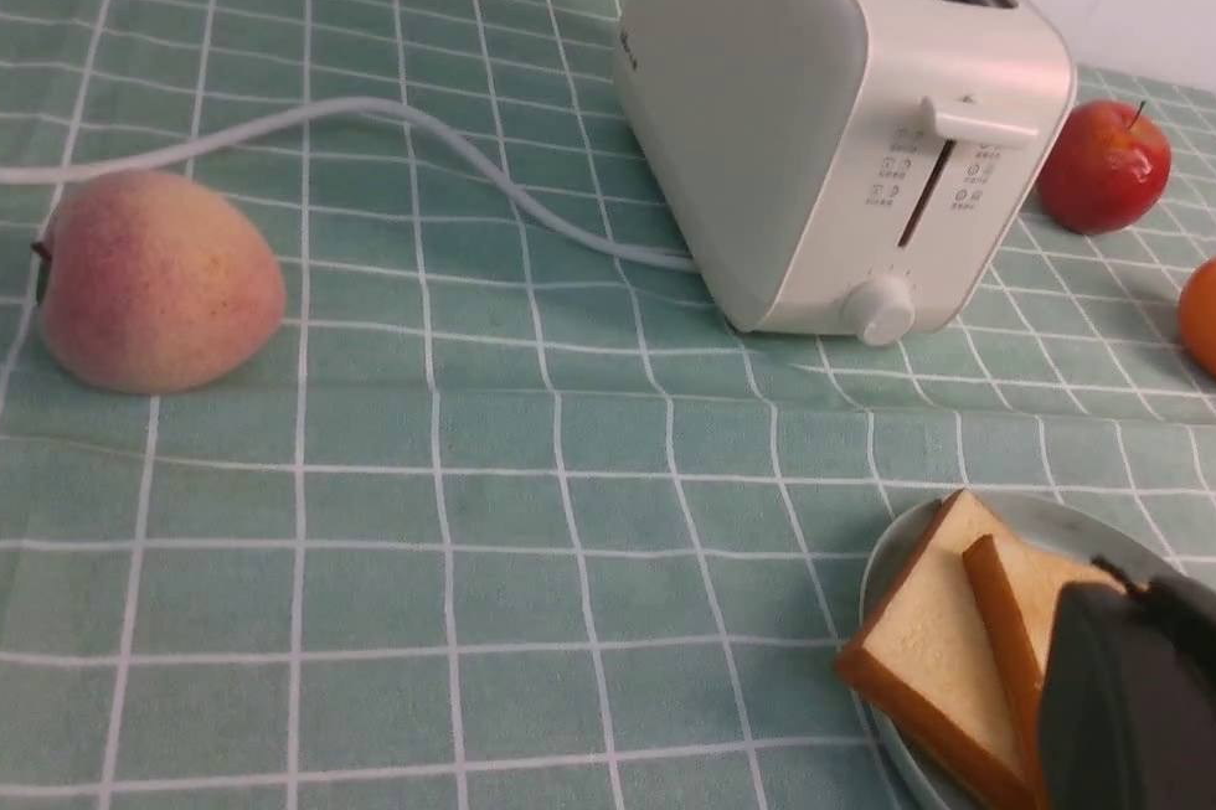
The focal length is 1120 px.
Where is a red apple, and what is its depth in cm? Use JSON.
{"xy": [1106, 169], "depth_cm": 66.9}
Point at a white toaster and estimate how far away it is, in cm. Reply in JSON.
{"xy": [809, 128], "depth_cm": 44.1}
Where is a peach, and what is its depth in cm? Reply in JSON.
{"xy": [158, 282], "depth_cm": 35.5}
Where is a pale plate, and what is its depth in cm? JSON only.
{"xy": [1045, 520], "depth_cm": 49.3}
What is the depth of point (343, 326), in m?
0.443
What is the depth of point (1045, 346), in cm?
61.8
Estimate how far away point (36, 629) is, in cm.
31.4
